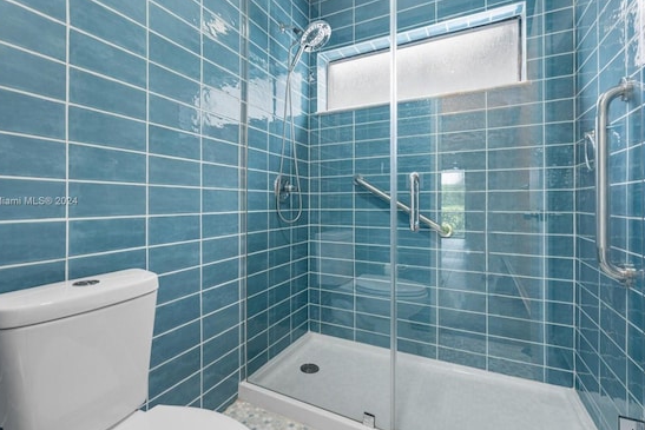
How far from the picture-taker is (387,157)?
5.85ft

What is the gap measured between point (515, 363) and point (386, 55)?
188 centimetres

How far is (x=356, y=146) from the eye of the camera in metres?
1.88

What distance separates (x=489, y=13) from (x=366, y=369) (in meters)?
2.09

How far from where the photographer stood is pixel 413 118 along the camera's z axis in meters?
1.76

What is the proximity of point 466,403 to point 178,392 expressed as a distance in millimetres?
1301

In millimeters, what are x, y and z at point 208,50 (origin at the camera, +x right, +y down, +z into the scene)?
(-507, -730, 1345)

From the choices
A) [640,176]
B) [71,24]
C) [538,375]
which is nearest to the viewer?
[71,24]

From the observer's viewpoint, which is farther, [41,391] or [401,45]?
[401,45]

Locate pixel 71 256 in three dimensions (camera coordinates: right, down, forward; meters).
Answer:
(-0.72, 0.12, 0.88)

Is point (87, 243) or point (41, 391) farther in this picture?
point (87, 243)

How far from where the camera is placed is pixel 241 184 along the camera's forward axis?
1.59 m

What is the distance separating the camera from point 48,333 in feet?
2.19

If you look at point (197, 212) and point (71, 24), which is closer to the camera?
point (71, 24)

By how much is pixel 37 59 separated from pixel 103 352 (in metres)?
0.78

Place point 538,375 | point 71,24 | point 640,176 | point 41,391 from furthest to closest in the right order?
1. point 538,375
2. point 640,176
3. point 71,24
4. point 41,391

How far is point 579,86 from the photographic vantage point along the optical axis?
1.54 meters

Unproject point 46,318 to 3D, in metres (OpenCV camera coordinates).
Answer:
(-0.59, 0.22, 0.66)

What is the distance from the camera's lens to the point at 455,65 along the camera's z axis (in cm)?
194

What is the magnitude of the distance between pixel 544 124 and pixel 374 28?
41.5 inches

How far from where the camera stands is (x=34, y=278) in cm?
80

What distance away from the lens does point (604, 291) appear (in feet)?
4.40

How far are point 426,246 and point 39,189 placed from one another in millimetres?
1671
